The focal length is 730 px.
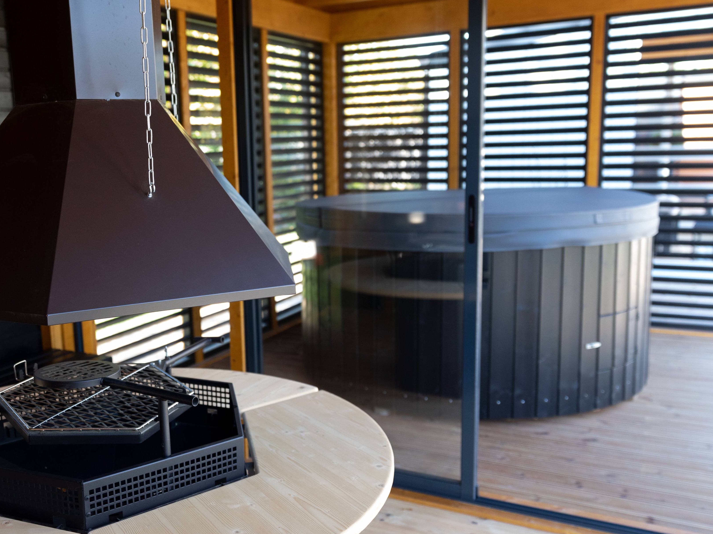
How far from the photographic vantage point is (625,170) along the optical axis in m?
5.62

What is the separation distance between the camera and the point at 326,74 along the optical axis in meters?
3.10

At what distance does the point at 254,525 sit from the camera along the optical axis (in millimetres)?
1473

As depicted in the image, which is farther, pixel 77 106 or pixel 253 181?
pixel 253 181

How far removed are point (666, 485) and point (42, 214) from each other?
278 cm

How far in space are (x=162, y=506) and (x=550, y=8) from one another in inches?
196

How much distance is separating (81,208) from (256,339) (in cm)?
192

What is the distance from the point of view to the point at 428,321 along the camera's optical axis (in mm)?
3034

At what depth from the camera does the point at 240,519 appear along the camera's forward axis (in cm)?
149

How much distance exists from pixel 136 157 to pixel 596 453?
2.69 meters

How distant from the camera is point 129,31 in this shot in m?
1.81

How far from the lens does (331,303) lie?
10.8 feet

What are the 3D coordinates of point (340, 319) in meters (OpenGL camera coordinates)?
(-0.07, -0.24, -3.28)

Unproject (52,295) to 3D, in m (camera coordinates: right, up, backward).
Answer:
(-0.62, -0.06, -1.45)

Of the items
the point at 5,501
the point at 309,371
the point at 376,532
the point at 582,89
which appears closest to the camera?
the point at 5,501

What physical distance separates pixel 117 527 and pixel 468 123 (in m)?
1.97

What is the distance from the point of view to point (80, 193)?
1.62 m

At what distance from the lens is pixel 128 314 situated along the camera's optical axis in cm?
151

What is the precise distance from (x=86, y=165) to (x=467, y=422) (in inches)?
75.7

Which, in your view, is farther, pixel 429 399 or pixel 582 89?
pixel 582 89

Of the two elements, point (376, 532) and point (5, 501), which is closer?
point (5, 501)

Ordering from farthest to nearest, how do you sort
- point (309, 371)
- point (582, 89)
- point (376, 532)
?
1. point (582, 89)
2. point (309, 371)
3. point (376, 532)

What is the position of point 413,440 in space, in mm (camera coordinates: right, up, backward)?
(237, -740, -3135)
